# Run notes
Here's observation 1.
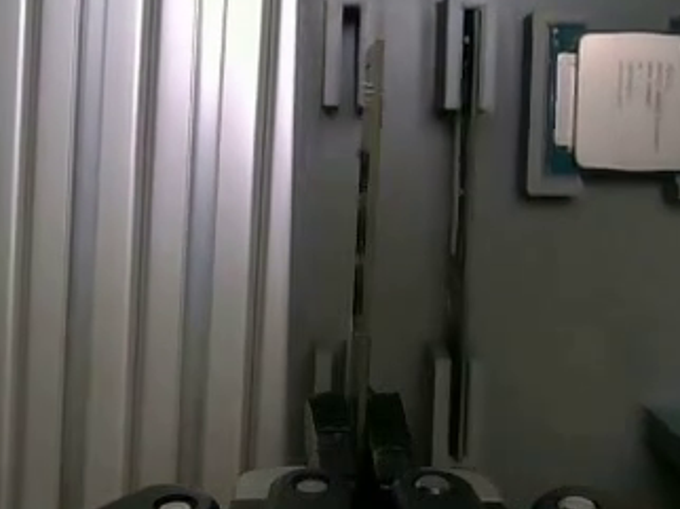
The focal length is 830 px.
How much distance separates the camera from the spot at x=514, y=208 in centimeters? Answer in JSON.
{"estimate_cm": 27}
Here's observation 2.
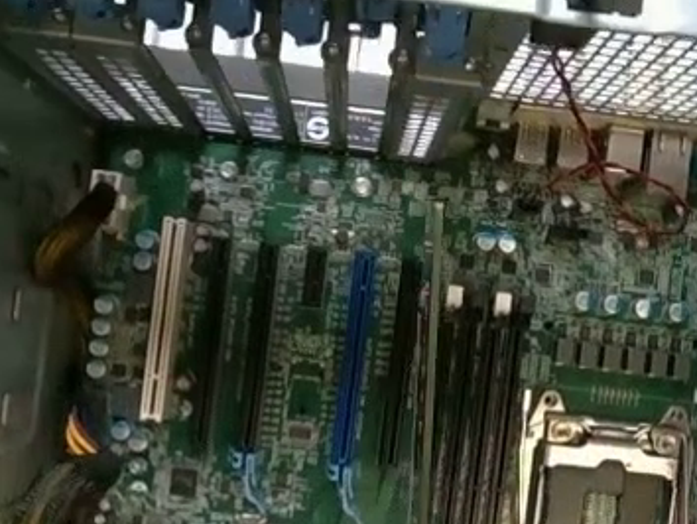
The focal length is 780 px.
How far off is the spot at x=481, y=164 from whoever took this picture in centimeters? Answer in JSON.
{"estimate_cm": 34}
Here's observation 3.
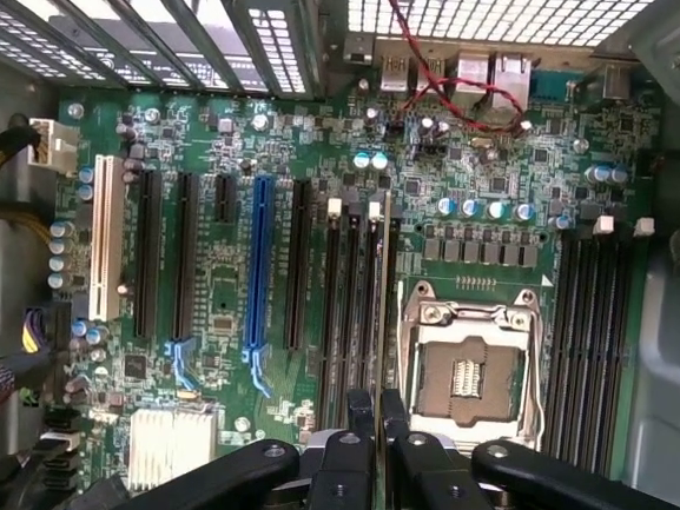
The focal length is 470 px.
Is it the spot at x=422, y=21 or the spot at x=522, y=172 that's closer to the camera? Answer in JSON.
{"estimate": "spot at x=422, y=21"}
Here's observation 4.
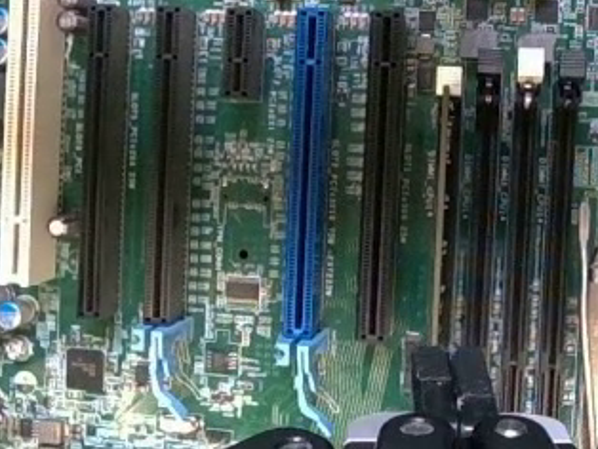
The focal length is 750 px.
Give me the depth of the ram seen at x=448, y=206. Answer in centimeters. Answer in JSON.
{"estimate_cm": 20}
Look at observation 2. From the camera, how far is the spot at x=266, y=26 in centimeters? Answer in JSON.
{"estimate_cm": 23}
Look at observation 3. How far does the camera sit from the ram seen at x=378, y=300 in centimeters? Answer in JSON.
{"estimate_cm": 24}
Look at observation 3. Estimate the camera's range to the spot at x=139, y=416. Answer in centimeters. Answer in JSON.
{"estimate_cm": 24}
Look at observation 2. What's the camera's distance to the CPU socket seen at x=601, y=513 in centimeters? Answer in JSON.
{"estimate_cm": 33}
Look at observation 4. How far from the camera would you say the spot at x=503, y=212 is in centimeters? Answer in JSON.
{"estimate_cm": 20}
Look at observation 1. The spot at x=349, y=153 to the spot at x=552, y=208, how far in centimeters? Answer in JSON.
{"estimate_cm": 7}
